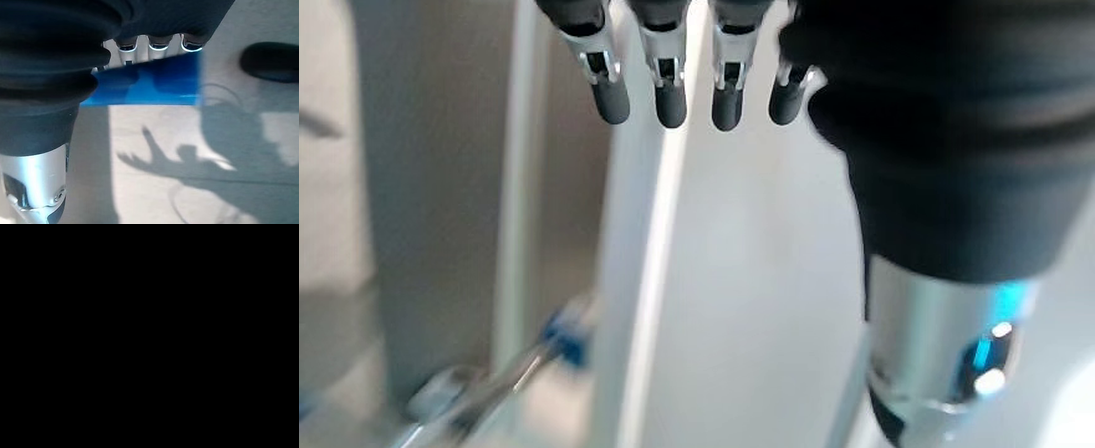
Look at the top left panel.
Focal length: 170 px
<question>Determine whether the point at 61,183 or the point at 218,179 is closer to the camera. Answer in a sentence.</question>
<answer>Comparing how far the point at 61,183 and the point at 218,179 are from the camera, the nearer is the point at 61,183.</answer>
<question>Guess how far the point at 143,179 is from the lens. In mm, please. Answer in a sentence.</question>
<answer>The distance from the camera to the point at 143,179 is 440 mm.</answer>
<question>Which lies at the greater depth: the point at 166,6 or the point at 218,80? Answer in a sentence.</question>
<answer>Seen from the camera, of the point at 166,6 and the point at 218,80 the further one is the point at 218,80.</answer>
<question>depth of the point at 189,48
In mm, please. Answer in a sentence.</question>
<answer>The range from the camera to the point at 189,48 is 118 mm.</answer>
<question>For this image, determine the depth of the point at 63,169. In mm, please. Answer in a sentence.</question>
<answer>The distance between the camera and the point at 63,169 comes out to 94 mm.</answer>
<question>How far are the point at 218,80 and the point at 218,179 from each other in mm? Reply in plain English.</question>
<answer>Straight-line distance, the point at 218,80 to the point at 218,179: 229 mm.</answer>
